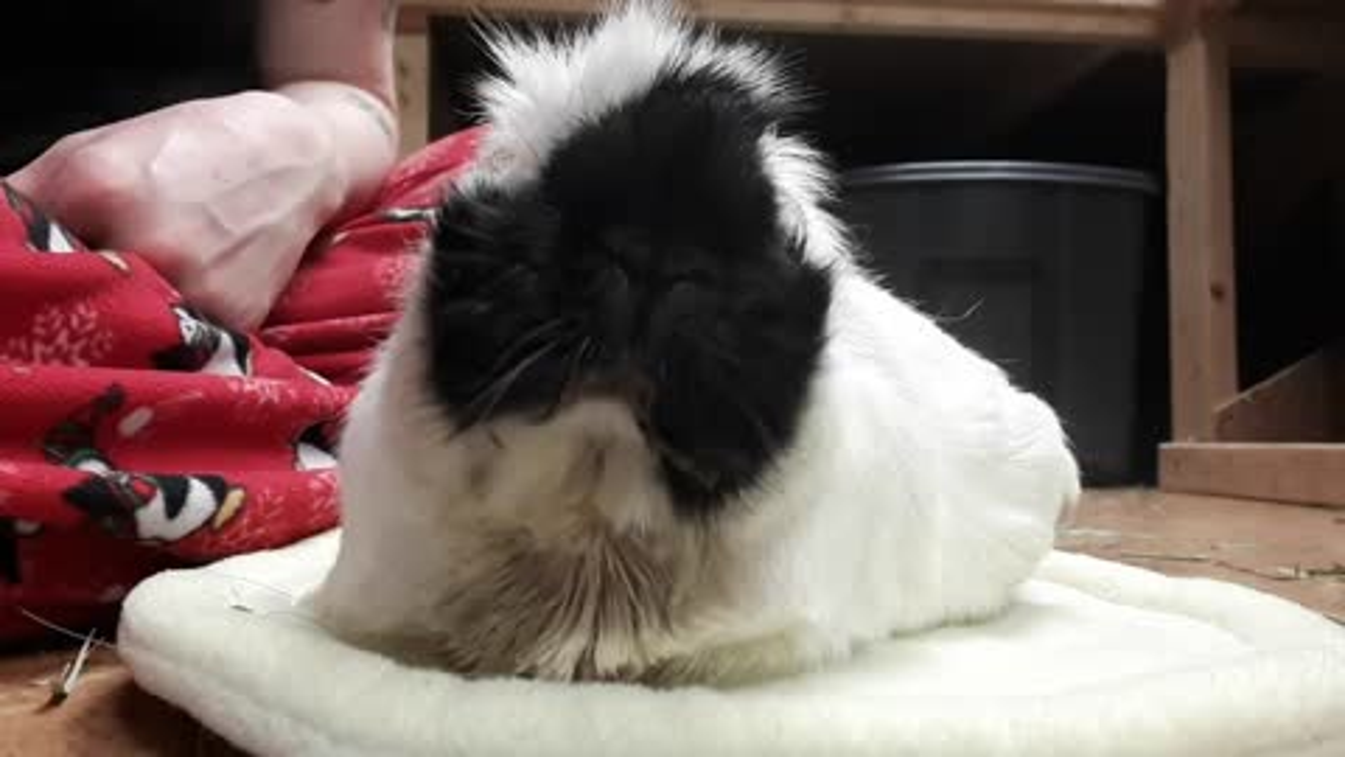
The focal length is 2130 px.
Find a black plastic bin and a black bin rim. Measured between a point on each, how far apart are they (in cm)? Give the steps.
Black plastic bin: pixel (1029, 281), depth ≈ 166.4 cm
Black bin rim: pixel (1001, 175), depth ≈ 164.0 cm
Offset in the image plane ≈ 8.5 cm
Depth offset = 166.4 − 164.0 = 2.4 cm
Distance = √(offset in the image plane² + depth offset²) = √(8.5² + 2.4²) = 8.8 cm
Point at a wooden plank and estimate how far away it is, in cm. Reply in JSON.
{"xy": [1203, 228], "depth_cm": 162.1}
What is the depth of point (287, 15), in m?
1.217
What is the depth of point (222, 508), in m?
0.990
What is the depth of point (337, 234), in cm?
114.6
